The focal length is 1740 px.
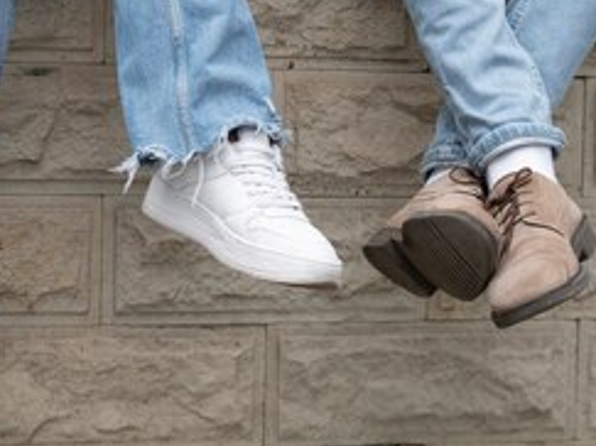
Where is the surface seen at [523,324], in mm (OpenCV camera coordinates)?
(429, 194, 3410)

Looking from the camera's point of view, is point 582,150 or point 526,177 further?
point 582,150

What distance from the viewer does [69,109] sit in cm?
305

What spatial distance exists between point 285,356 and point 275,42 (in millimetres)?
578

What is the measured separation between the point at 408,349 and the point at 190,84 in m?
0.89

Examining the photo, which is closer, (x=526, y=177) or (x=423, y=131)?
(x=526, y=177)

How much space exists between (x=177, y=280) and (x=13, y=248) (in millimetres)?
308

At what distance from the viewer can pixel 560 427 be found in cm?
345

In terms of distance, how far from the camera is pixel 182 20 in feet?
8.75

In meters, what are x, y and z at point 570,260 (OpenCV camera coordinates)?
(0.41, 0.06, 2.70)

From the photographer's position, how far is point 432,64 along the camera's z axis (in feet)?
9.64

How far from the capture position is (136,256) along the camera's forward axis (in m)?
3.11

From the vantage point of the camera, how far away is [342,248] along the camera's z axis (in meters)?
3.25

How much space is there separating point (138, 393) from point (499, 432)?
28.7 inches

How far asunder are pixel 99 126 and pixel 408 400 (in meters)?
0.79

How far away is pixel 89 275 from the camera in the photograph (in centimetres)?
309

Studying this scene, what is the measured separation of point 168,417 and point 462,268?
719mm

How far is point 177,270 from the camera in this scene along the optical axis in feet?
10.3

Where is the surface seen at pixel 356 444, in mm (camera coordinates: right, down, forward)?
(108, 414, 3303)

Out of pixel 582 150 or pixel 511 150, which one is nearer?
pixel 511 150

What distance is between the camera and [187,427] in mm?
3175
